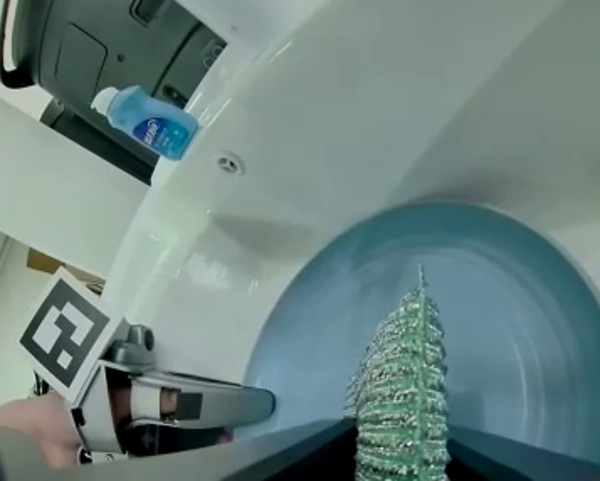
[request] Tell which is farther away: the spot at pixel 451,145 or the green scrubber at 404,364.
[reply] The spot at pixel 451,145
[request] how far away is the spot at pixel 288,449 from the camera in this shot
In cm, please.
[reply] Roughly 6.6 cm
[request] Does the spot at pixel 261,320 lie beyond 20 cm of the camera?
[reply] Yes
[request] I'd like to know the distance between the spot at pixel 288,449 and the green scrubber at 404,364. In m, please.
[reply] Roughly 0.048 m
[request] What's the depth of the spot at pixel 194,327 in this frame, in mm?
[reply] Roughly 263 mm
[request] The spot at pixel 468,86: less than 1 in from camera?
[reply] No
